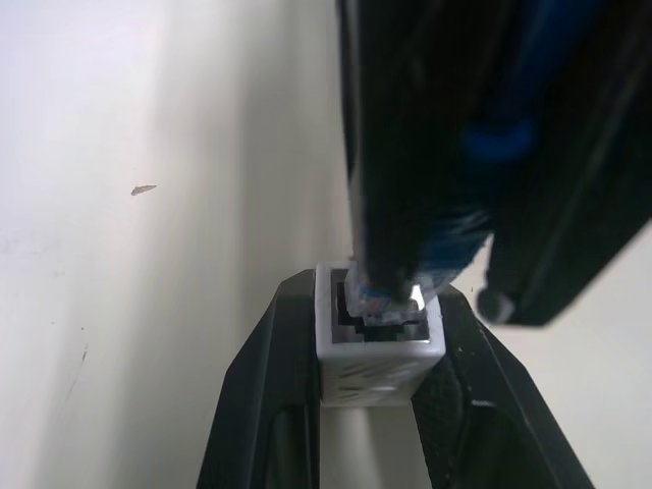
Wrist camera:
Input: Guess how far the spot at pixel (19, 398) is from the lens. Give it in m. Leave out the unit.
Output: 0.091
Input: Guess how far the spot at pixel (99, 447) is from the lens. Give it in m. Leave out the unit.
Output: 0.088
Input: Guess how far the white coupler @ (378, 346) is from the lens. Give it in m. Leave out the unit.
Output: 0.066
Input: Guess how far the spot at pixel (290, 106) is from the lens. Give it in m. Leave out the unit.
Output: 0.136
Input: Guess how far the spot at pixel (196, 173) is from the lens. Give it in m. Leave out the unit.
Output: 0.122
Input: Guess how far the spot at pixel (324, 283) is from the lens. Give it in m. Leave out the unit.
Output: 0.076
